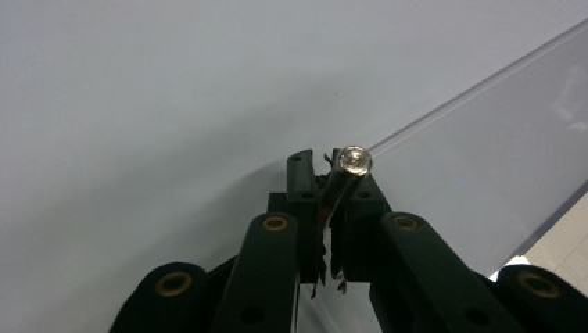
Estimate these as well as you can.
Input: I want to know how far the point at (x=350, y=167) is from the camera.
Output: 7 cm
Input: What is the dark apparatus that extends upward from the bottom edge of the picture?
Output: A two-jawed gripper
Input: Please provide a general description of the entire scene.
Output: A dark gripper with brass-coloured fittings reaches in from the bottom of the picture and holds a slender, shiny-ended metallic object. Behind it is a plain, pale surface with a soft shadow on the left. A smooth grey area with a diagonal edge lies to the right, and a beige tiled area is visible in the lower-right corner.
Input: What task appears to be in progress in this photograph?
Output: A slender, shiny-ended metallic object appears to be being held and handled.
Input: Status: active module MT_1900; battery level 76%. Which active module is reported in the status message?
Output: The reported active module is MT_1900.
